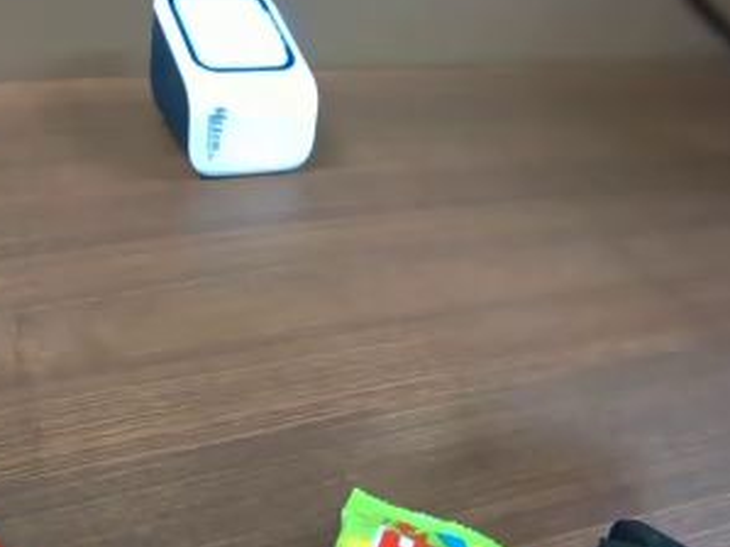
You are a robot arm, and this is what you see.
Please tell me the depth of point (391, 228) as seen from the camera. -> 50.3 centimeters.
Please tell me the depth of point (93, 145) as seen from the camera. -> 51.0 centimeters.
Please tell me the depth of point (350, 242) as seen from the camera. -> 47.7 centimeters.
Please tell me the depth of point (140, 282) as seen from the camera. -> 40.3 centimeters.
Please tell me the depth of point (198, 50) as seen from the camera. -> 49.4 centimeters.
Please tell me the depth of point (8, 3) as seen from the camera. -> 54.0 centimeters.
